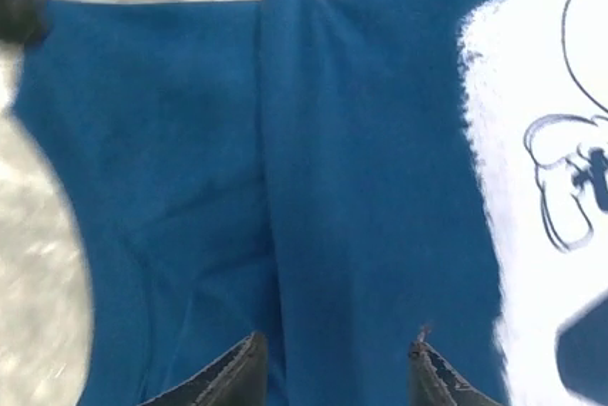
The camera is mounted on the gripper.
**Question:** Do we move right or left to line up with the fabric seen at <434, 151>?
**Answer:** right

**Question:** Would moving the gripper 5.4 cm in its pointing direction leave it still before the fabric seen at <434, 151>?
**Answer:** yes

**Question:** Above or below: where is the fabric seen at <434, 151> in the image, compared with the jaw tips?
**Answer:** above

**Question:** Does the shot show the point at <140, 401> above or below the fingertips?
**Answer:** below

